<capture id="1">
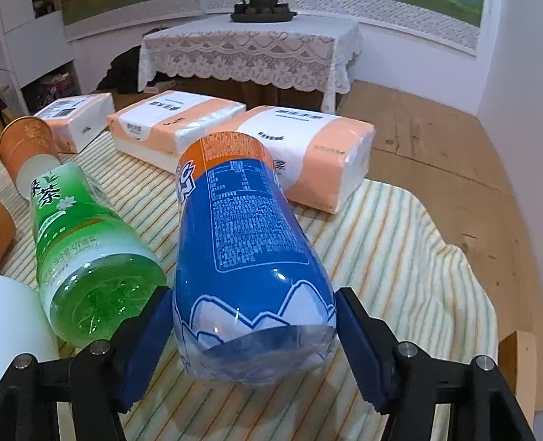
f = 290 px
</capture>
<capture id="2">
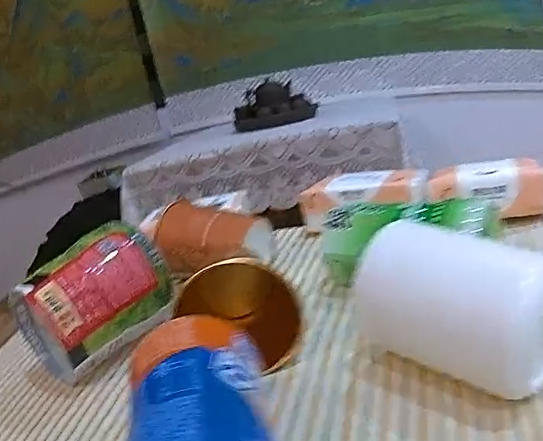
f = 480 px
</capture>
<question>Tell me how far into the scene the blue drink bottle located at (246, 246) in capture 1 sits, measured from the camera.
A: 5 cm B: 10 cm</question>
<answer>B: 10 cm</answer>
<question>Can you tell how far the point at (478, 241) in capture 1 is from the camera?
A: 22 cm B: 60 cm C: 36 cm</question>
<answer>B: 60 cm</answer>
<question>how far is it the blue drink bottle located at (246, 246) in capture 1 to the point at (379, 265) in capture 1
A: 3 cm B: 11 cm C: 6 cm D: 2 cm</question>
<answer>B: 11 cm</answer>
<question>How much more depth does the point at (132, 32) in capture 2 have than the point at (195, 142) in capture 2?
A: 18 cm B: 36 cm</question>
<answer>B: 36 cm</answer>
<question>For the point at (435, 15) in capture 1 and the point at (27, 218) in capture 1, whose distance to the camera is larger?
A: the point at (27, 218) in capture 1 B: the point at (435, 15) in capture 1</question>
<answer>B: the point at (435, 15) in capture 1</answer>
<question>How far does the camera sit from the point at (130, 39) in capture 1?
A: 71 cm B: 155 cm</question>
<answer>B: 155 cm</answer>
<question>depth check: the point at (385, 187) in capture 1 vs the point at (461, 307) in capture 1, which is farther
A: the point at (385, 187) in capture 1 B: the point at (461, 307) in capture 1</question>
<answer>A: the point at (385, 187) in capture 1</answer>
